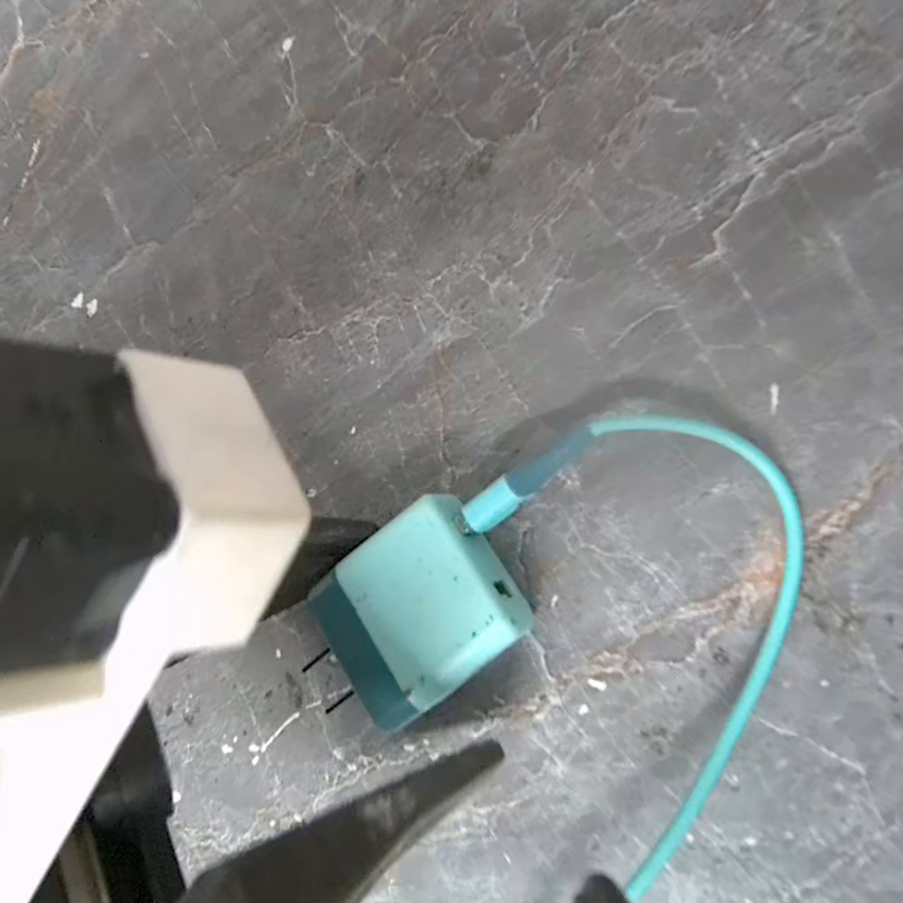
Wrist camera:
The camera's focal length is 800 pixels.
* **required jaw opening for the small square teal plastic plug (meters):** 0.050
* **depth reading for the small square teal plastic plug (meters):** 0.202
